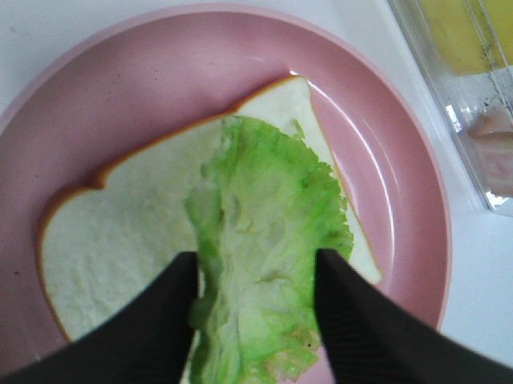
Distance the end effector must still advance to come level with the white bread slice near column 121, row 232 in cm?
2.8
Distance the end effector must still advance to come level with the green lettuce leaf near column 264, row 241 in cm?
4.4
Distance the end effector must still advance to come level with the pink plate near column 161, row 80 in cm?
7.3
